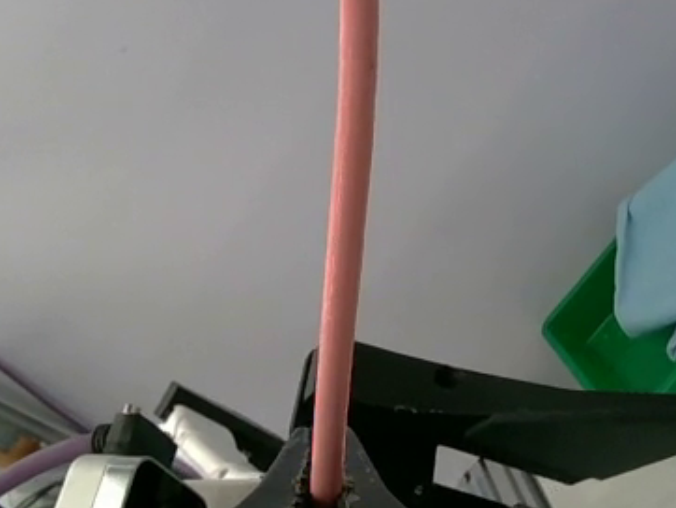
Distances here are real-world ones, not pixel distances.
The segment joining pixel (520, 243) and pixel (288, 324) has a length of 11.5 inches.
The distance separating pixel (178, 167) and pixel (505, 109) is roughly 14.3 inches.
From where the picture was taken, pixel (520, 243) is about 34.5 inches away.
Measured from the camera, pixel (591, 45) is 31.7 inches away.
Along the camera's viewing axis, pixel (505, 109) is 32.3 inches out.
